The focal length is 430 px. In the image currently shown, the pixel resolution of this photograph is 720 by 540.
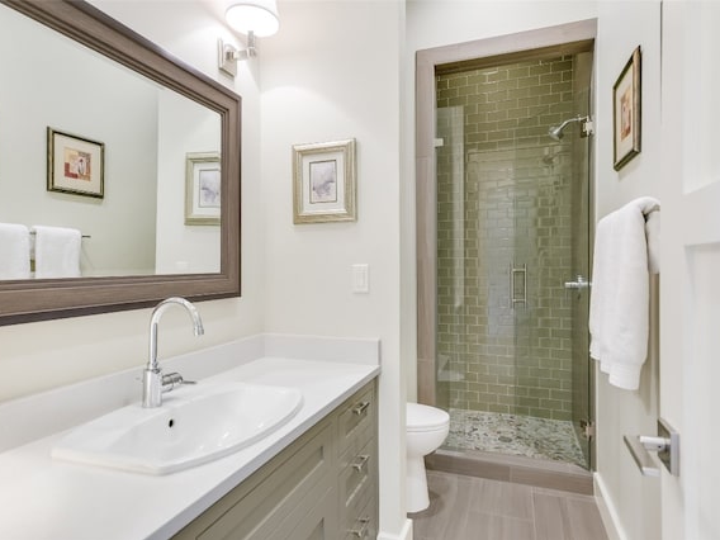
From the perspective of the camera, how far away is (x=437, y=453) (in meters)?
2.52

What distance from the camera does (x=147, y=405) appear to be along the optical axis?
1.11 metres

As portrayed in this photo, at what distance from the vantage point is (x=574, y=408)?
9.51 ft

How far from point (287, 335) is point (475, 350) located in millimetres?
1860

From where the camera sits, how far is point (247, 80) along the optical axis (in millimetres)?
1748

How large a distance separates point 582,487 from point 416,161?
1985 mm

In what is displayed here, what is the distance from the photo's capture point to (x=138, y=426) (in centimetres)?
101

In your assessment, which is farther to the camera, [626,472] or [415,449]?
[415,449]

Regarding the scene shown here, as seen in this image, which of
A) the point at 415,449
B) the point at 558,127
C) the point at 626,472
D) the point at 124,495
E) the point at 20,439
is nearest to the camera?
the point at 124,495

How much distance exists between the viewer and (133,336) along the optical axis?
4.00 ft

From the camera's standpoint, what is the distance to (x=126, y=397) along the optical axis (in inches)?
45.6

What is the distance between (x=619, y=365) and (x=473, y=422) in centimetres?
188

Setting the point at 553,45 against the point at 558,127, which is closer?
the point at 553,45

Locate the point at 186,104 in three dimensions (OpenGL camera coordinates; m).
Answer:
(-0.58, 0.56, -1.43)

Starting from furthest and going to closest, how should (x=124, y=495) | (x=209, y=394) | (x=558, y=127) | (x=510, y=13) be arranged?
1. (x=558, y=127)
2. (x=510, y=13)
3. (x=209, y=394)
4. (x=124, y=495)

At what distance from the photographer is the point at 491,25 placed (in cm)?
243

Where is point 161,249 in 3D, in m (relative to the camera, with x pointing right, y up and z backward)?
(-0.62, 0.07, -1.33)

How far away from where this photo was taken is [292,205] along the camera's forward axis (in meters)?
1.81

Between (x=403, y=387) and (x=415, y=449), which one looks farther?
(x=415, y=449)

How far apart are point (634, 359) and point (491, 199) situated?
1.93 metres

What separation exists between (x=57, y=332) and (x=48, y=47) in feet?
2.23

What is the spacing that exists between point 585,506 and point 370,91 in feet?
7.32

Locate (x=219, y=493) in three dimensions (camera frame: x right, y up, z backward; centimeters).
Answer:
(-25, -40, -75)
